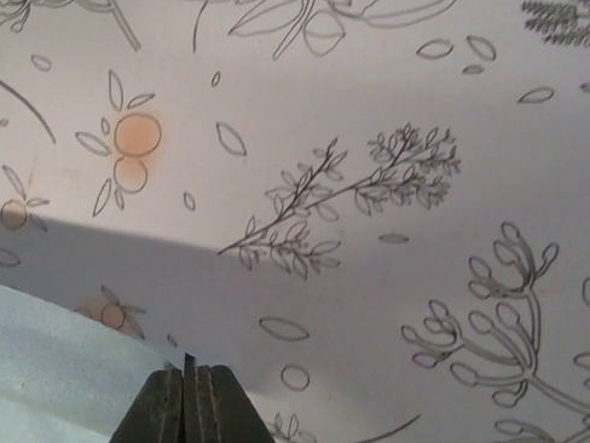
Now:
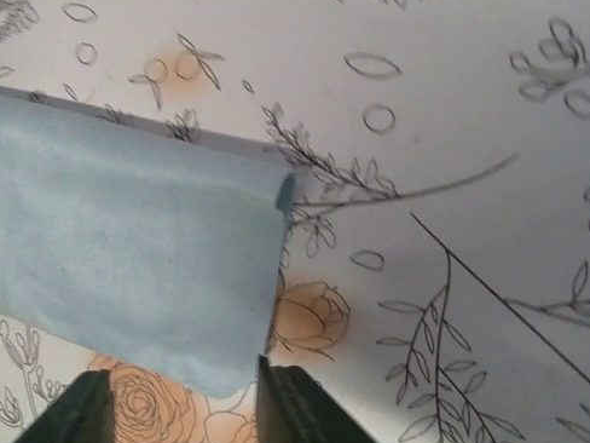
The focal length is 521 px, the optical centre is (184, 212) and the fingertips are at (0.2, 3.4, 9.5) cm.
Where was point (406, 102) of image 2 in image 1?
[317, 363]
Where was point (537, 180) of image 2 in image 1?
[439, 440]
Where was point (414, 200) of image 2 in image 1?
out of view
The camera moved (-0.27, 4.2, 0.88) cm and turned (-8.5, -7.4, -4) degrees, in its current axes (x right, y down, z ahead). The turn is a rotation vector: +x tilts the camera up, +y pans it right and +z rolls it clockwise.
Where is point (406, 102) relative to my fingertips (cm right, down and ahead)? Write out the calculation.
Match in image 1: (317, 363)
Lens distortion: small
With the camera's turn undone = (317, 363) rotated by (8.5, 7.4, 4) degrees = (377, 298)
Disparity in y = 298 - 102 = 196 px
Pixels from centre = 298 - 212 = 86 px
Depth = (focal length * move down - pixels from centre * move ahead) / disparity = (521 * 4.2 - 86 * 0.88) / 196 = (2188.2 - 75.68) / 196 = 2112.52 / 196 = 10.8 cm
Right of the camera = (x - centre x) * depth / focal length = (406 - 184) * 10.8 / 521 = 4.6 cm
Down from the camera = (y - centre y) * depth / focal length = (102 - 212) * 10.8 / 521 = -2.3 cm
Offset = (right, down, depth) - fingertips = (4.6, -2.3, 10.8) - (0.2, 3.4, 9.5) = (4.4, -5.7, 1.3) cm
Between the fingers? no
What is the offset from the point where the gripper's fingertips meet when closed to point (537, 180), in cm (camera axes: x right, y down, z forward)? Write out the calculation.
Match in image 1: (439, 440)
Lens distortion: small
With the camera's turn undone = (439, 440) rotated by (8.5, 7.4, 4) degrees = (496, 385)
Disparity in y = 385 - 180 = 205 px
Pixels from centre = 385 - 212 = 173 px
Depth = (focal length * move down - pixels from centre * move ahead) / disparity = (521 * 4.2 - 173 * 0.88) / 205 = (2188.2 - 152.24) / 205 = 2035.96 / 205 = 9.9 cm
Right of the camera = (x - centre x) * depth / focal length = (537 - 184) * 9.9 / 521 = 6.7 cm
Down from the camera = (y - centre y) * depth / focal length = (180 - 212) * 9.9 / 521 = -0.6 cm
Offset = (right, down, depth) - fingertips = (6.7, -0.6, 9.9) - (0.2, 3.4, 9.5) = (6.5, -4.0, 0.4) cm
Between the fingers? no
